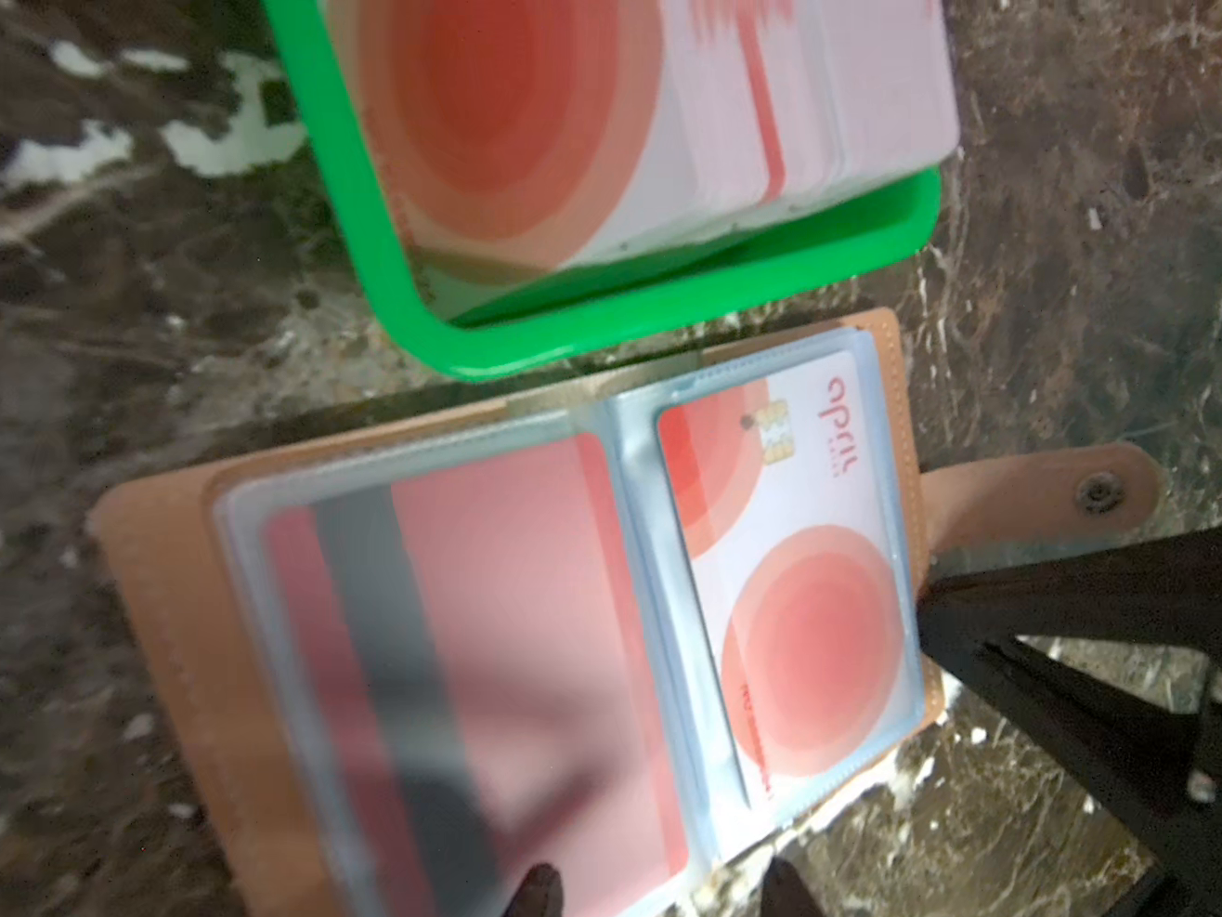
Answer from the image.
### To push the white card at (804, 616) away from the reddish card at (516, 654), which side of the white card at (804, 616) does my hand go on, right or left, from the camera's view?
Left

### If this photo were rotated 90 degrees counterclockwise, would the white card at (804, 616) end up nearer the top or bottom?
Top

